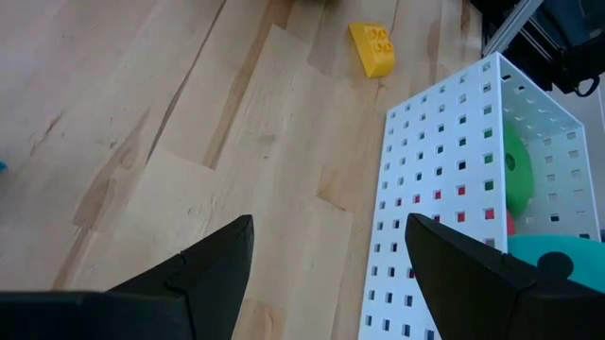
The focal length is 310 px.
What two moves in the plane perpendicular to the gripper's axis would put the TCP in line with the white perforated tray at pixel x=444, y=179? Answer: Shift 3.8 in to the right and 1.2 in down.
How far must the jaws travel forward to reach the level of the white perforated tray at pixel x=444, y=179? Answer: Estimated 4.9 in.
